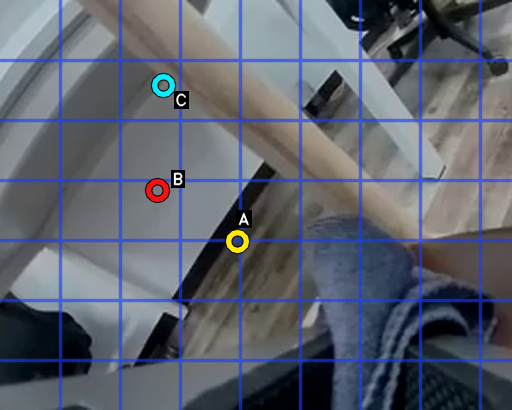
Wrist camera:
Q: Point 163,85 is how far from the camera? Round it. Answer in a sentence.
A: The depth is 1.3 m.
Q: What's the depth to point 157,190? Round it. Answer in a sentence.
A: It's about 1.4 m away.
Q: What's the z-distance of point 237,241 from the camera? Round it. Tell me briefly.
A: About 1.4 m from the camera.
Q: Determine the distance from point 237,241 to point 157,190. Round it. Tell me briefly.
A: ~0.4 m
